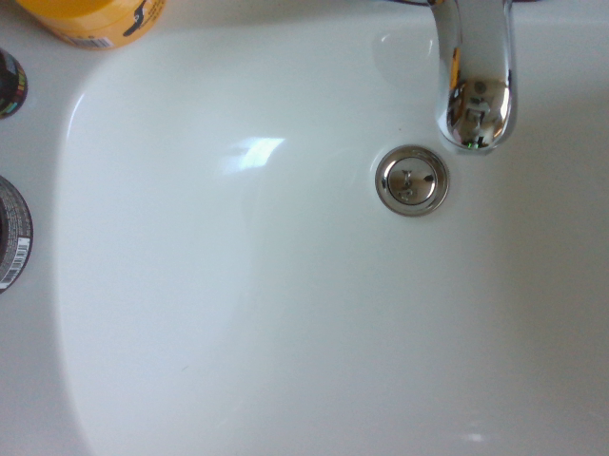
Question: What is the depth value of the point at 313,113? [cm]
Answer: 36.8

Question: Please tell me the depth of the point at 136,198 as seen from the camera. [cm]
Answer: 34.9

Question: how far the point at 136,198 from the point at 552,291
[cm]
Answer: 26.9

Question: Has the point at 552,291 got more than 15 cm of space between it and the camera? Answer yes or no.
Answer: yes

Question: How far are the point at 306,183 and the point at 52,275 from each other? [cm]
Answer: 16.3

